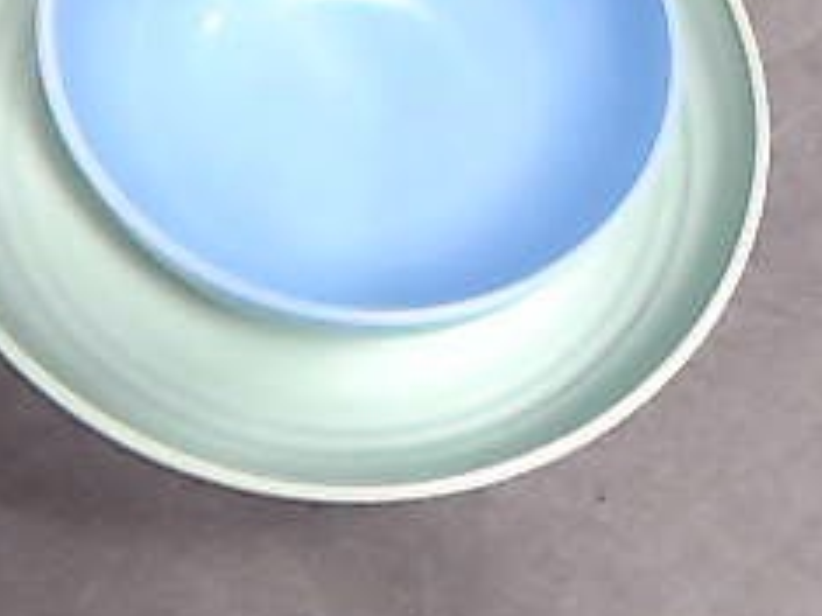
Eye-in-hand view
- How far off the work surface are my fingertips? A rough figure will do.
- 0.22 meters
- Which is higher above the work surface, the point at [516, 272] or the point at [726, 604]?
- the point at [516, 272]
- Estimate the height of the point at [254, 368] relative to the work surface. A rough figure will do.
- 0.02 meters
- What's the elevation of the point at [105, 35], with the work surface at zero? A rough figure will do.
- 0.03 meters
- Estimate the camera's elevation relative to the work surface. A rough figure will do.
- 0.34 meters
